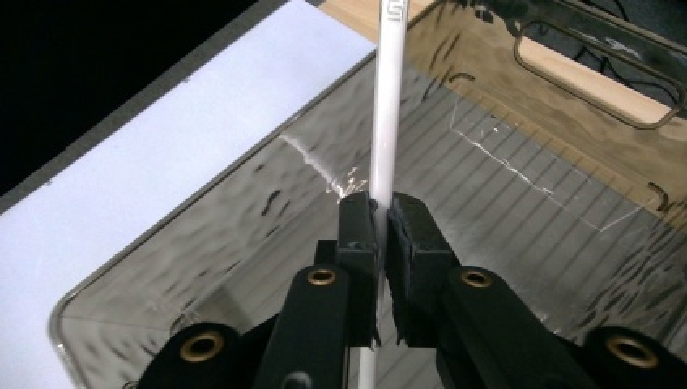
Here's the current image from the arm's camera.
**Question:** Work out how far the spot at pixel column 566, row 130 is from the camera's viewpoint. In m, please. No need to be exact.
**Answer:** 0.21 m

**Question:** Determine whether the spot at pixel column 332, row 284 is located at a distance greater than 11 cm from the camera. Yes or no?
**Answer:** No

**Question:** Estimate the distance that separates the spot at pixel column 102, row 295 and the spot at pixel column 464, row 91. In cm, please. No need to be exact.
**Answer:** 24 cm

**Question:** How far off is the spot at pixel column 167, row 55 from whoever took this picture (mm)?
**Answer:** 1026 mm

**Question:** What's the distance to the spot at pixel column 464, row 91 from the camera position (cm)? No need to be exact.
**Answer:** 24 cm

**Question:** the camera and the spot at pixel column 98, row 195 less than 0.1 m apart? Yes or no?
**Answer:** No

